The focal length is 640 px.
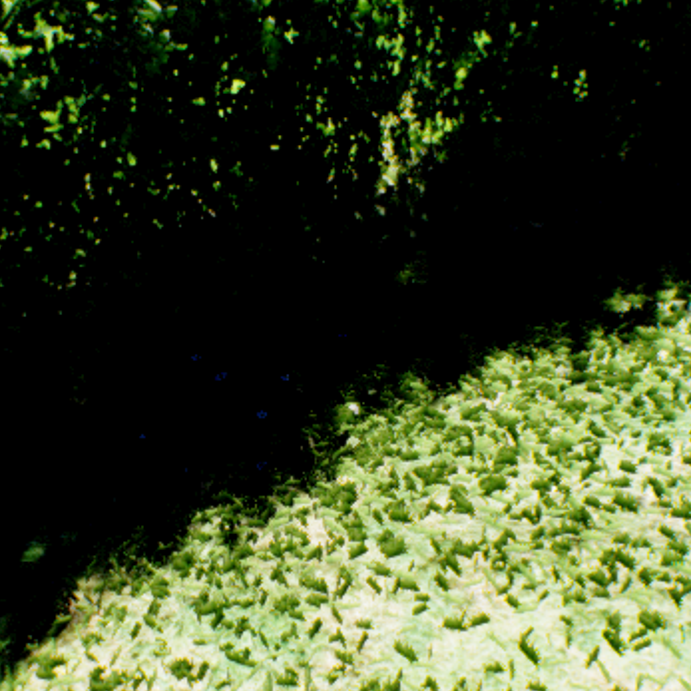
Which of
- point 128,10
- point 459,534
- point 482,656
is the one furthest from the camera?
point 128,10

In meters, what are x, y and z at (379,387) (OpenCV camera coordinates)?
(0.19, 0.29, 4.04)

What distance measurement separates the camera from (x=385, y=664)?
2.60 meters

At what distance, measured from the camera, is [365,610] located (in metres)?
2.81

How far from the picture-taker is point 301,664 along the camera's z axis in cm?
257

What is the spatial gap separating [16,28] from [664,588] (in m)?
4.28

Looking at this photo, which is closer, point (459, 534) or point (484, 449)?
point (459, 534)

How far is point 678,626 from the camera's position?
279 cm

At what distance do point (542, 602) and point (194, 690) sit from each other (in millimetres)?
1573

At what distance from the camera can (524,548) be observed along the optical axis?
3.07 meters

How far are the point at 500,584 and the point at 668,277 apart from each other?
3127 millimetres

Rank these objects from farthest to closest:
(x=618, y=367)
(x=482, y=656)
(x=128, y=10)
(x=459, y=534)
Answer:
(x=618, y=367) → (x=128, y=10) → (x=459, y=534) → (x=482, y=656)

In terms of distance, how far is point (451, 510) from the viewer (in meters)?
3.30

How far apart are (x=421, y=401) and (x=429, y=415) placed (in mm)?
98

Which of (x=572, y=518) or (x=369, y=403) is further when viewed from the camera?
(x=369, y=403)

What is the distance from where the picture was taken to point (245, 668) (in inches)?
101

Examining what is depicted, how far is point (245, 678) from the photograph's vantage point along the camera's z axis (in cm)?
254

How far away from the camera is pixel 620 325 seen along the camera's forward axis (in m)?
4.57

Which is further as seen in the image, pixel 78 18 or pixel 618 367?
pixel 618 367

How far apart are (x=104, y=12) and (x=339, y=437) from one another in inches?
107

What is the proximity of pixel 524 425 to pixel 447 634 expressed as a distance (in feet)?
4.73

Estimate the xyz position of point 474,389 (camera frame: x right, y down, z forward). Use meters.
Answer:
(0.78, 0.31, 4.14)

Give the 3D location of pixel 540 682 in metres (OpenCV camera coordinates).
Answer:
(0.77, 1.36, 2.56)
